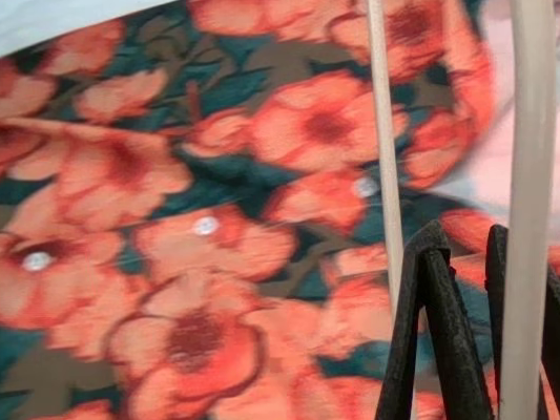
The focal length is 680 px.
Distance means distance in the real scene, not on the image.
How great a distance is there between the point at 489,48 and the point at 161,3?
0.989ft

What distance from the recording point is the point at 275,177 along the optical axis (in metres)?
0.420

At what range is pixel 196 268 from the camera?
41.1 centimetres

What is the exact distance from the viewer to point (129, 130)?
51.1cm

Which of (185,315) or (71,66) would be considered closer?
(185,315)

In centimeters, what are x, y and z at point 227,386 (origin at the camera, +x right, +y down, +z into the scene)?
(-2.6, 9.1, 35.3)

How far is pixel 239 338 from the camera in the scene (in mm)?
368

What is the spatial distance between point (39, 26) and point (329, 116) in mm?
296

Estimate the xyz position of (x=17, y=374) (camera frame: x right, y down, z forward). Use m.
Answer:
(-0.146, 0.095, 0.416)

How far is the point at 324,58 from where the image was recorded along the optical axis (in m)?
0.489

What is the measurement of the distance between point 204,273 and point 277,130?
0.113 m

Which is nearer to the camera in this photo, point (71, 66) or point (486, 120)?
point (486, 120)

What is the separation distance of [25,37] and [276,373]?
1.326 ft

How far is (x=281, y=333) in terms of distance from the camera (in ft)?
1.181

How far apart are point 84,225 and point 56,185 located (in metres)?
0.051

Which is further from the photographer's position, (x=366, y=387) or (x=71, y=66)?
(x=71, y=66)

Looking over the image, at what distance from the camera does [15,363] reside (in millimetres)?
421

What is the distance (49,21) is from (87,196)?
0.213 metres

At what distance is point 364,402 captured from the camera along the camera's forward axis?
1.046 feet

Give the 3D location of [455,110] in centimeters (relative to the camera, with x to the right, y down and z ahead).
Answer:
(10.7, -6.1, 41.0)

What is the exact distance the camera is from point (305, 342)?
351 millimetres
